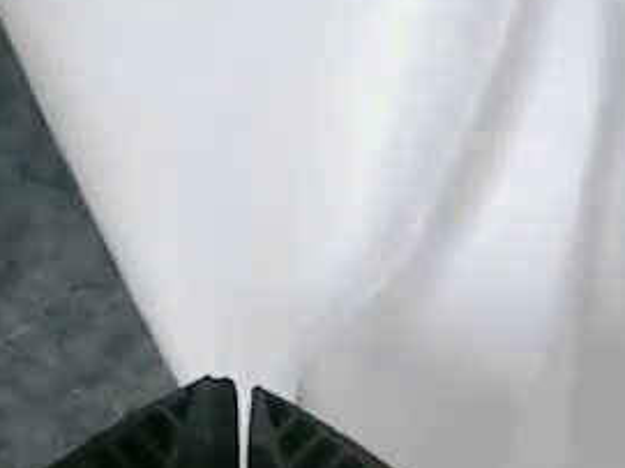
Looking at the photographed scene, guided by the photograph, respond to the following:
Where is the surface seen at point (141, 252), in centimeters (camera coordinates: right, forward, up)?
(-2.5, 15.3, -0.3)

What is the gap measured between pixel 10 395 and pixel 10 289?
19 millimetres

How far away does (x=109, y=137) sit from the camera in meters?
0.14

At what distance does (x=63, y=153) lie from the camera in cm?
15.3

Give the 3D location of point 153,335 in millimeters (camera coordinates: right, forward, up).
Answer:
(-25, 165, -16)

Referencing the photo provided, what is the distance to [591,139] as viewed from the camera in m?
0.15

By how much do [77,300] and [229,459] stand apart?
0.175ft

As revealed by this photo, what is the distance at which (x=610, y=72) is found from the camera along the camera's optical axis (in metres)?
0.14

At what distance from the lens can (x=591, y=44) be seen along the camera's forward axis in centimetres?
14.1

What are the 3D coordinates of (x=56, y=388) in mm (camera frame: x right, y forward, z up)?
(-42, 170, -25)

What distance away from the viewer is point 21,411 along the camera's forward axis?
0.562 feet

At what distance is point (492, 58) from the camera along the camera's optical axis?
0.462 ft

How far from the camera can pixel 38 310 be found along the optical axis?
16.4 centimetres

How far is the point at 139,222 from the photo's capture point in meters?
0.15
